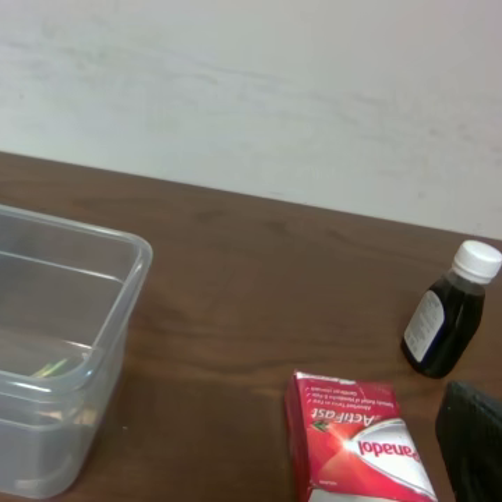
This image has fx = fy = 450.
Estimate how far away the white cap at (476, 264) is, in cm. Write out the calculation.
Physical size ≈ 2.9 cm
Edge pixels: (468, 280), (486, 245)
Apparent size = √((486 - 468)² + (280 - 245)²) = 39 px
Distance = focal length × physical size / apparent size = 450 × 2.9 / 39 = 33.5 cm
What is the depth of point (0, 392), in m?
0.178
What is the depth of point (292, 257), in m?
0.497
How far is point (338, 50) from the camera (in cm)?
52.3
